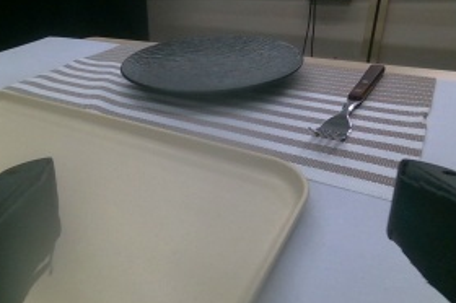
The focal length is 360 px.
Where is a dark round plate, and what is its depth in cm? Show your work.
Location: (201, 64)
Edge pixels: (121, 71), (301, 59)
Size in pixels = sqrt((301 - 121)**2 + (71 - 59)**2) = 180 px
Real size ~ 20.1 cm
Distance from the camera = focal length * real size / size in pixels = 360 * 20.1 / 180 = 40.2 cm
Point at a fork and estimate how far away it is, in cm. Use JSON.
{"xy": [336, 127], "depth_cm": 28.9}
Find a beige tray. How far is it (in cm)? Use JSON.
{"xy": [181, 204], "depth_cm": 21.6}
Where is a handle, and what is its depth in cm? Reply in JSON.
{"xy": [359, 93], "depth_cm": 32.7}
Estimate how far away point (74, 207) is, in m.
0.222
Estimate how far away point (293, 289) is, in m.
0.162
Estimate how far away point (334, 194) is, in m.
0.218
